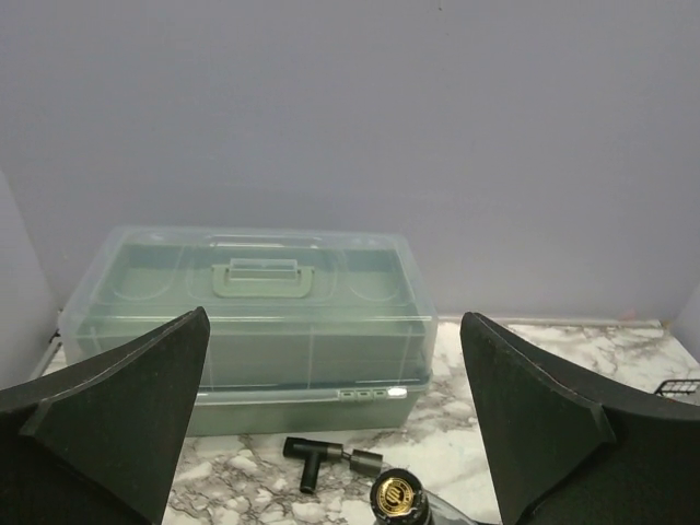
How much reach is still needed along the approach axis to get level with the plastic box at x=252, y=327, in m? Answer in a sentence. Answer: Along where the gripper points, the separation between its tips and the plastic box at x=252, y=327 is 0.162 m.
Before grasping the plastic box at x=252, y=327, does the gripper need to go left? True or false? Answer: True.
